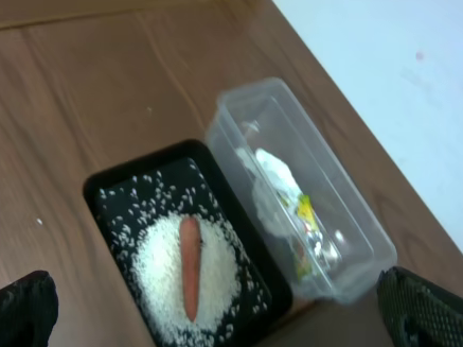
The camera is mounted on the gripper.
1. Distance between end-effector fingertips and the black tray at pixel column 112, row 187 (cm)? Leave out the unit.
40.1
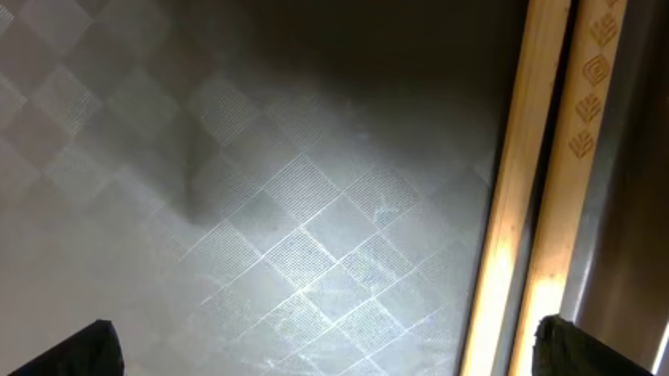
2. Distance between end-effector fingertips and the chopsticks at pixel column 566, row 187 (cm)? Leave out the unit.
6.1
